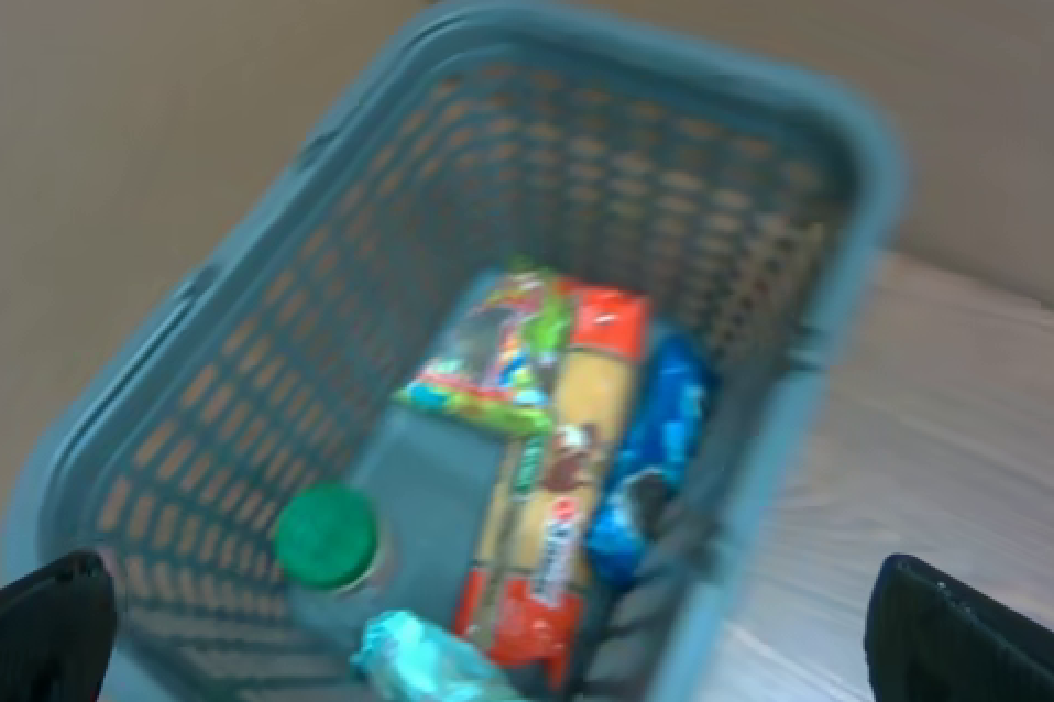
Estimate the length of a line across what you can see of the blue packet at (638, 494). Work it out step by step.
Physical size ≈ 18.8 cm
Edge pixels: (607, 582), (692, 349)
Size in pixels = √((692 - 607)² + (582 - 349)²) = 248 px
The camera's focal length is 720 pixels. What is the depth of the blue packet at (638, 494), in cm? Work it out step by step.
Distance = focal length · physical size / size in pixels = 720 · 18.8 / 248 = 54.6 cm
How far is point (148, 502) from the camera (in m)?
0.384
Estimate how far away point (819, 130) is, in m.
0.387
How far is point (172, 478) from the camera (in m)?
0.396
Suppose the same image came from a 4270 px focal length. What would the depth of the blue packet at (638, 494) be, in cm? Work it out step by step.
Distance = focal length · physical size / size in pixels = 4270 · 18.8 / 248 = 323.7 cm
